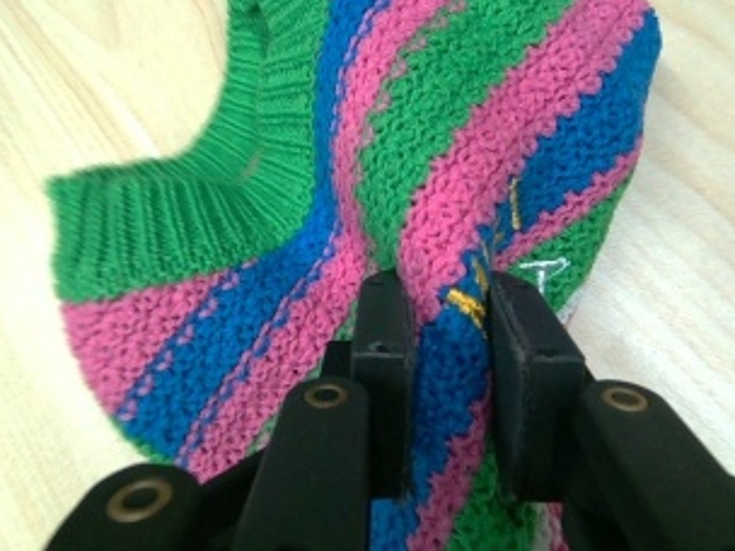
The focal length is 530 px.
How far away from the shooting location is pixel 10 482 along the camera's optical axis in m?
0.147

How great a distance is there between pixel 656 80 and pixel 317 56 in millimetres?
94

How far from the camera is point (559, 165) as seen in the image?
0.095 metres

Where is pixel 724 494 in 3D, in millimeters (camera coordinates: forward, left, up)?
(49, -34, -21)

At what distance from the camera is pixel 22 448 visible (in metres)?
0.148

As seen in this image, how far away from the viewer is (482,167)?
0.092 metres

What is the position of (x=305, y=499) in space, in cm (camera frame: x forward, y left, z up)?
(5.1, 0.6, -2.2)

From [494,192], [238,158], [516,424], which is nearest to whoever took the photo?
[516,424]

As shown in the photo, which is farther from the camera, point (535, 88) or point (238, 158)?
point (238, 158)

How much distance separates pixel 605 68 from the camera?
9.5 cm

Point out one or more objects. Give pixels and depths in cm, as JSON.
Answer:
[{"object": "striped knit", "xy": [448, 153], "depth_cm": 9.3}]

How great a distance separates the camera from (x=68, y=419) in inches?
5.81

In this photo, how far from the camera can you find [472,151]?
93 mm

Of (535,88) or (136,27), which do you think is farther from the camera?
(136,27)

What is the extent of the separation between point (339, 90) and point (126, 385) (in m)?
0.077

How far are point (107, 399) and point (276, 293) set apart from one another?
1.67 inches

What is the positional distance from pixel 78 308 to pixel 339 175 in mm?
69

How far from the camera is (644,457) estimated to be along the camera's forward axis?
54 millimetres
